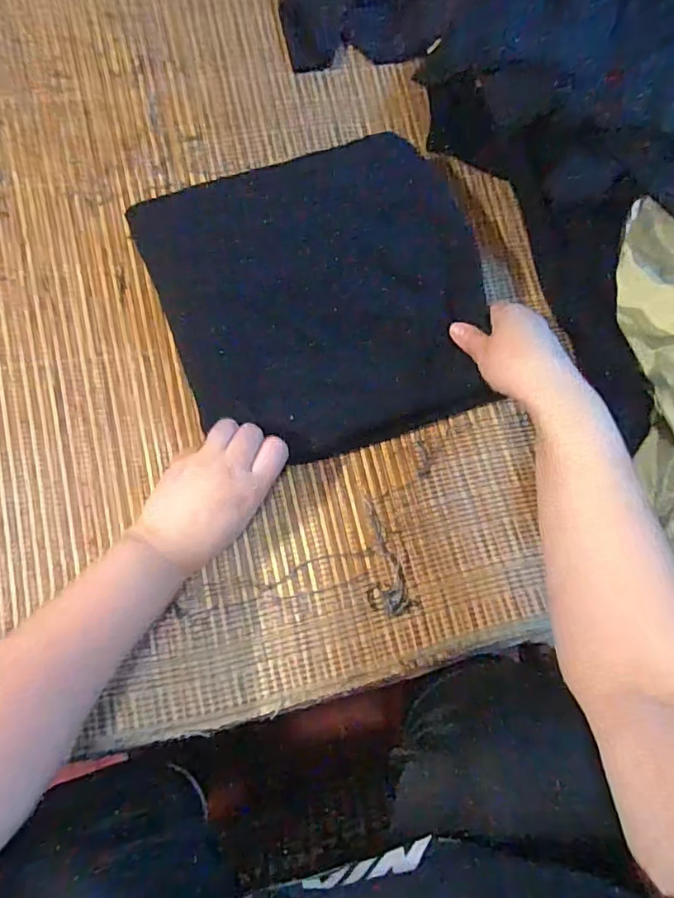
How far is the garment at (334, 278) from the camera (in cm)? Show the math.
Edge pixels: (175, 347), (480, 256)
Physical size: about 26.3 cm
Size in the image = sqrt((480 - 175)^2 + (347 - 256)^2) = 318 px
Focal length: about 520 px
Distance from the camera = focal length * physical size / size in the image = 520 * 26.3 / 318 = 43.0 cm
